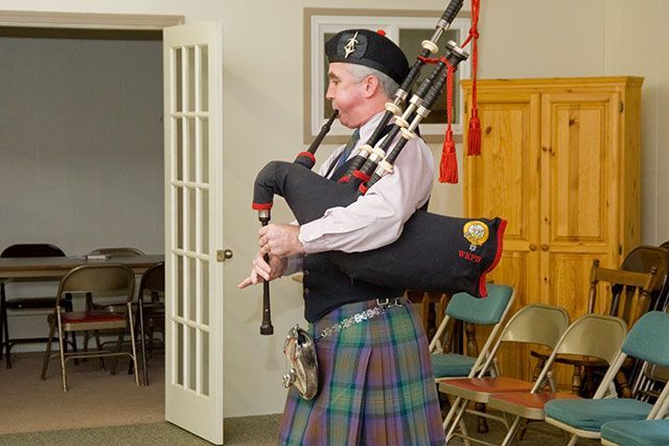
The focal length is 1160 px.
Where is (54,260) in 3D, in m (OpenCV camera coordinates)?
(-2.01, 0.27, 8.32)

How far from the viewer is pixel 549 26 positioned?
6.88 metres

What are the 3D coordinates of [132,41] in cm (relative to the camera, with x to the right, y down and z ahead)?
(-165, -148, 943)

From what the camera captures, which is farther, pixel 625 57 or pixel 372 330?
pixel 625 57

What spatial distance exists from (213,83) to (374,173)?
3.07 meters

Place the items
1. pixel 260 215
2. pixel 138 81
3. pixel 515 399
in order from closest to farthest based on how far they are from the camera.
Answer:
pixel 260 215, pixel 515 399, pixel 138 81

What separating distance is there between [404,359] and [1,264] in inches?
219

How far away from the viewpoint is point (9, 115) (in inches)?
362

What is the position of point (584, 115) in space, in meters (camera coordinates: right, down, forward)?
(1.35, -0.58, 6.23)

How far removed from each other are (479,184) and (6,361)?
4.00m

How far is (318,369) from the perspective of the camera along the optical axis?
3002 mm

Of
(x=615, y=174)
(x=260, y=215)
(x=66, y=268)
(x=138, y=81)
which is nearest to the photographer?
(x=260, y=215)

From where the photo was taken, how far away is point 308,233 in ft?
9.13

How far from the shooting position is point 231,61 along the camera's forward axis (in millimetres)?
6414

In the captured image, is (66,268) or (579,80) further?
(66,268)

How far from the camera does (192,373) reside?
20.2ft

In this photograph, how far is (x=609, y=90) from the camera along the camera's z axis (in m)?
6.19

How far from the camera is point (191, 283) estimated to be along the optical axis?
6.18 meters

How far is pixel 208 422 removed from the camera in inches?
232

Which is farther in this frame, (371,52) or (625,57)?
(625,57)

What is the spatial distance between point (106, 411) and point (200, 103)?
194 centimetres

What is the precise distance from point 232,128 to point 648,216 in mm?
2385

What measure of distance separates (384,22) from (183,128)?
135 centimetres
